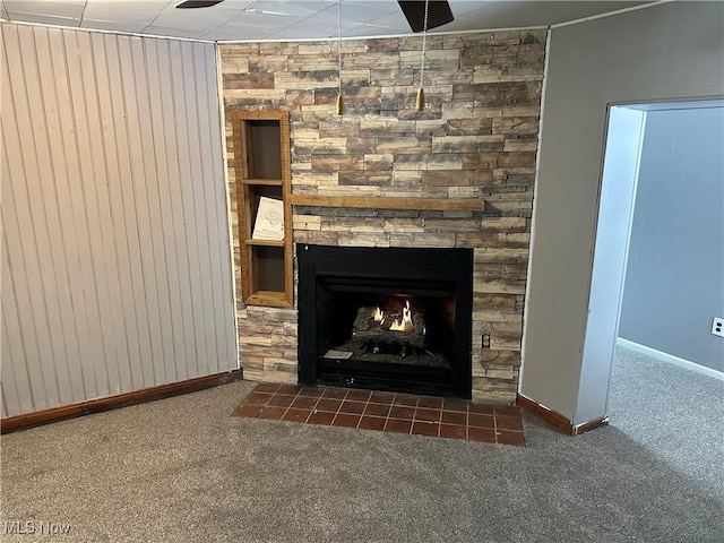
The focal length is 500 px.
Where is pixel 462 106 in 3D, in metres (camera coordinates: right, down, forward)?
(0.54, -0.89, 2.71)

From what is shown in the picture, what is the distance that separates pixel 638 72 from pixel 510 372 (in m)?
1.70

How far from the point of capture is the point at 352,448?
2576 mm

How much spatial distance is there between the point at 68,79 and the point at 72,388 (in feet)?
5.50

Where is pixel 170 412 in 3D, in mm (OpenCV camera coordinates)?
(-1119, 822, 2924)

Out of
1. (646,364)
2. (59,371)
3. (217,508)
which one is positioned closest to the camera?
(217,508)

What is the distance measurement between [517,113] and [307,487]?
2.15 metres

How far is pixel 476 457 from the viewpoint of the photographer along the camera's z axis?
2.49m

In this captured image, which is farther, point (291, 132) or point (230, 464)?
point (291, 132)

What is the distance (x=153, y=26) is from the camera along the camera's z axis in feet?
8.27

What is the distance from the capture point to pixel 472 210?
2.80 m

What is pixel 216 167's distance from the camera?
3014mm

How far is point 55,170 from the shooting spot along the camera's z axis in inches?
103

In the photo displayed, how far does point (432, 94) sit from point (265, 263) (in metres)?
1.50

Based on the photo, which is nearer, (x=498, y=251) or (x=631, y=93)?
(x=631, y=93)

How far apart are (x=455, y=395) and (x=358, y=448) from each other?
789mm

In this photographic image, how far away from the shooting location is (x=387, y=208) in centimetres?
288

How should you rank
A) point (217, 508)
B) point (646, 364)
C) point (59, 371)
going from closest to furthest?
point (217, 508) → point (59, 371) → point (646, 364)

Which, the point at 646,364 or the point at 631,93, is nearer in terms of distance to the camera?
the point at 631,93

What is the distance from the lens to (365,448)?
2576 mm

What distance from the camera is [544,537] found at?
77.9 inches

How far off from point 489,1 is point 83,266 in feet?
8.00

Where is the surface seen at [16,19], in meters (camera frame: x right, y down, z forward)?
(-1.62, -1.18, 2.36)
